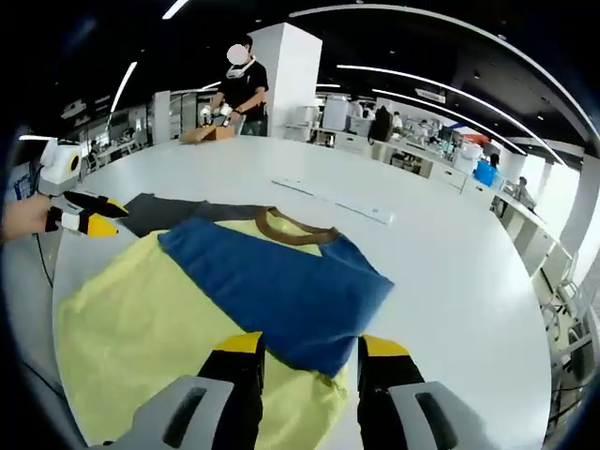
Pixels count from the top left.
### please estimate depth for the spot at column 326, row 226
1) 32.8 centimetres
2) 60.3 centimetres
1

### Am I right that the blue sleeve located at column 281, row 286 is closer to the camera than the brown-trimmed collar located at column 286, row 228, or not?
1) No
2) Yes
2

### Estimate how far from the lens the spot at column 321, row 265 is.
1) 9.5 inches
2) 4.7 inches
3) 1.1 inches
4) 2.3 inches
1

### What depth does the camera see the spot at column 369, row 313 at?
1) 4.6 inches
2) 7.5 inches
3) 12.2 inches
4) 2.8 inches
2

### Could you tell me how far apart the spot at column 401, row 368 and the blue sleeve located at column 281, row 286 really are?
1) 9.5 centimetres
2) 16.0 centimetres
2

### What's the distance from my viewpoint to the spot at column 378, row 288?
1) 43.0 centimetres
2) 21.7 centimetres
2

